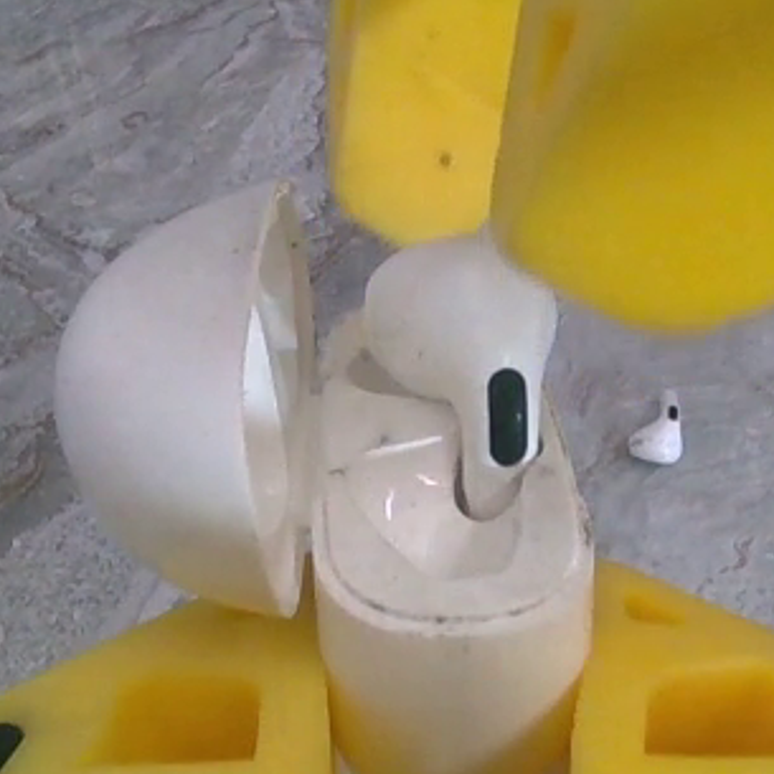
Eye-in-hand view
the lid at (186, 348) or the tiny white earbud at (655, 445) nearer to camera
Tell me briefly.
The lid, by the look of it.
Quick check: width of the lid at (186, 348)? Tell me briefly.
Just about 18 millimeters.
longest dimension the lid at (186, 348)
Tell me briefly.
Around 28 millimeters long.
